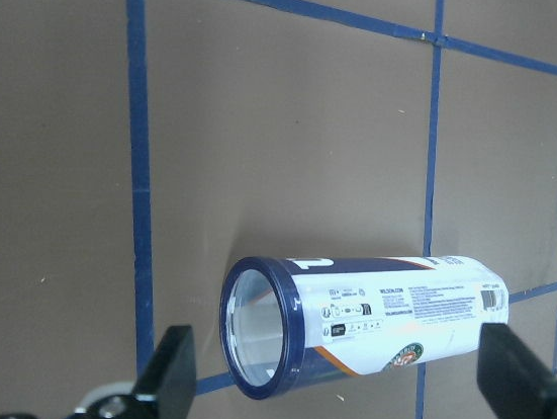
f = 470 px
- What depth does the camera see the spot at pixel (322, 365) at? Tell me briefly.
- 24.7 cm.
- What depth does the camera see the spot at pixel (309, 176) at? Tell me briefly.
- 32.4 cm.
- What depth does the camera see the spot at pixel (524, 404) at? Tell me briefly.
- 11.0 cm.
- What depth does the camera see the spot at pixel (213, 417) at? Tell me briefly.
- 29.8 cm.
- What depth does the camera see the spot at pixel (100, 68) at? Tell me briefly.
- 24.7 cm.
